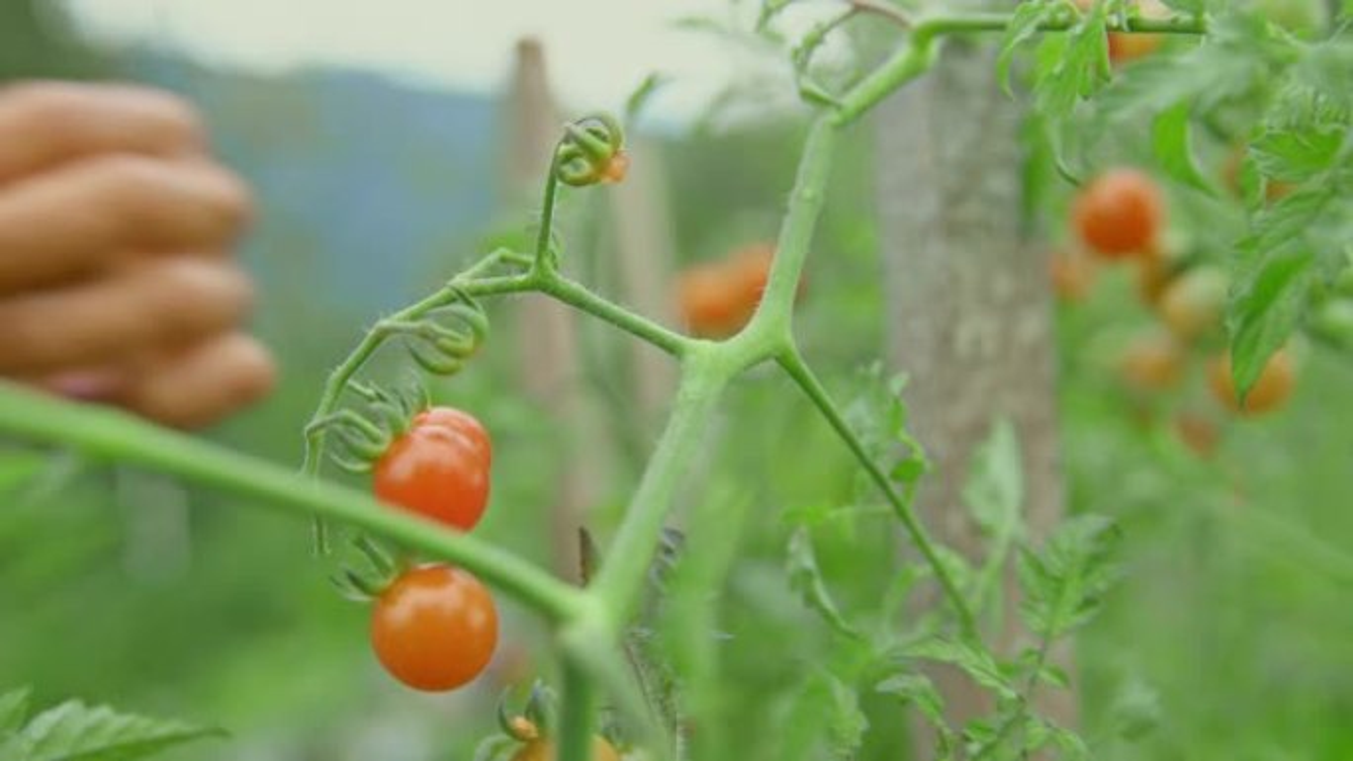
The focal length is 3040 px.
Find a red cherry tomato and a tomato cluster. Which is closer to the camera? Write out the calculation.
Red cherry tomato: pixel (434, 627), depth ≈ 57.2 cm
Tomato cluster: pixel (1168, 297), depth ≈ 106.2 cm
Depths: 57.2 < 106.2
Closer to the camera: red cherry tomato
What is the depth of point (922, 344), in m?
0.840
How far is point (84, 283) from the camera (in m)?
1.270
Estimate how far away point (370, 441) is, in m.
0.602
